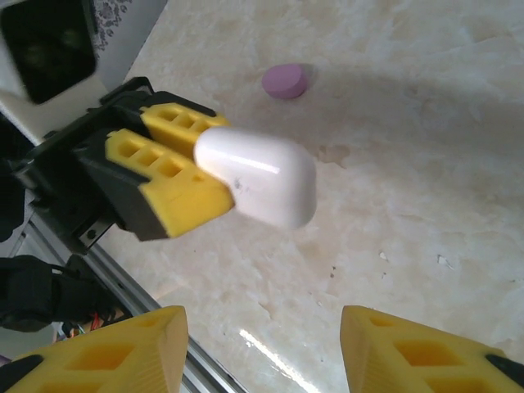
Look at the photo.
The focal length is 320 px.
The side of the gripper that the purple oval case seen at (284, 81) is on is the right.
Measured along the approach axis, the fingertips are short of the purple oval case seen at (284, 81) by 37.2 cm.
Projected onto the approach axis, the distance from the fingertips to the closed white charging case seen at (266, 176) comes to 5.0 cm.
As shown by the wrist cam, the gripper reaches the purple oval case seen at (284, 81) in aim by moving up.
Measured in the wrist cam image, the closed white charging case seen at (266, 176)'s vertical distance from the end effector's aim line is 2.5 cm up.
